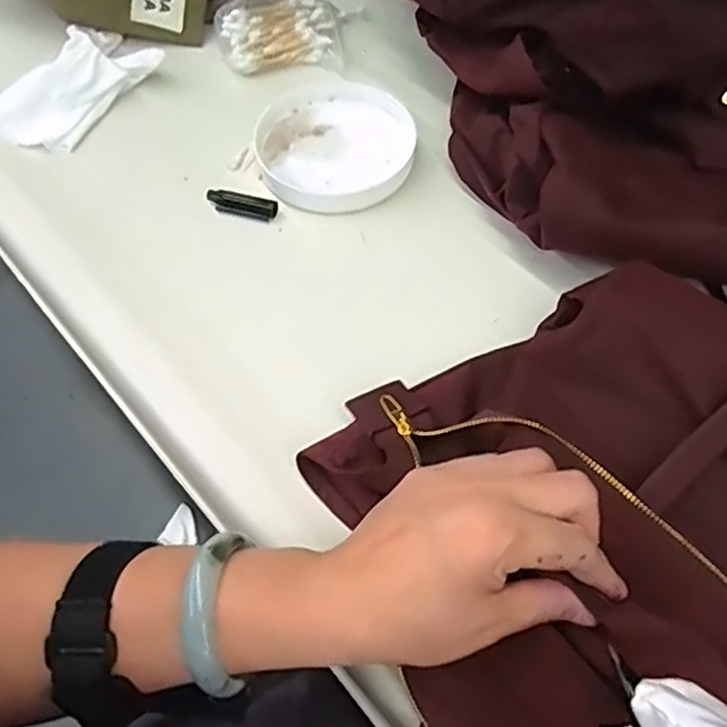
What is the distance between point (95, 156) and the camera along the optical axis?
0.505 m

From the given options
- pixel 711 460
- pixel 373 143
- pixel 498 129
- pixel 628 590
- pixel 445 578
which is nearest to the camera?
pixel 445 578

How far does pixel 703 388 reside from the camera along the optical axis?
33.2cm

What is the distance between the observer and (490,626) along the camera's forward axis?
257 mm

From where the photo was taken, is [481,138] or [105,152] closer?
[481,138]

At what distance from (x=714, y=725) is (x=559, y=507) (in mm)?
89

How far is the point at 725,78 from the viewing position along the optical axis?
1.212ft

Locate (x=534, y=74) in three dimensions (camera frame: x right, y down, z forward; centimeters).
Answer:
(10.3, -17.5, 40.2)

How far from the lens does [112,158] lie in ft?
1.672

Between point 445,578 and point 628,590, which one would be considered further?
point 628,590

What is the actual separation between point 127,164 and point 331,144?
16.3 centimetres

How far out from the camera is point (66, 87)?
49.7 centimetres

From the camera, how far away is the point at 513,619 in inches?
10.30

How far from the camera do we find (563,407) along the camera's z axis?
0.354 meters

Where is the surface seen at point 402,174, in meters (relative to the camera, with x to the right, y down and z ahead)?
(0.027, -0.131, 0.458)

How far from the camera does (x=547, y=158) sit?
395mm

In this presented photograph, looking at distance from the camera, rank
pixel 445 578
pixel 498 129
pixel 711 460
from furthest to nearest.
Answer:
pixel 498 129, pixel 711 460, pixel 445 578

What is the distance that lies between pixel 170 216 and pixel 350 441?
0.289m

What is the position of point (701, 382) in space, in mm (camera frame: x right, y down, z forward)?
(169, 9, 332)

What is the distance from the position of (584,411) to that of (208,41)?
0.425 meters

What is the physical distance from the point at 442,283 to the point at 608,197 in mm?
142

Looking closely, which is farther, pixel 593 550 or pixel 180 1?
pixel 180 1

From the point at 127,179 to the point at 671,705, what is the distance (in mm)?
488
